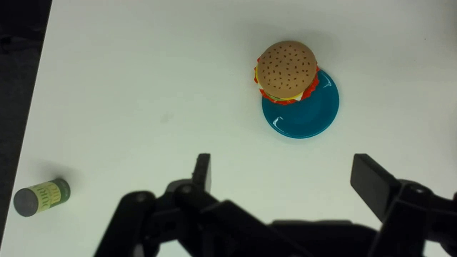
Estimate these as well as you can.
[request] I'd like the distance from the camera to the toy burger. Answer in centimetres. A rough figure will do. Just the number.
[reply] 29
[request] What's the minimum gripper opening that fits around the small green jar (centimetres)? A rough figure will do. Just the number.
[reply] 4
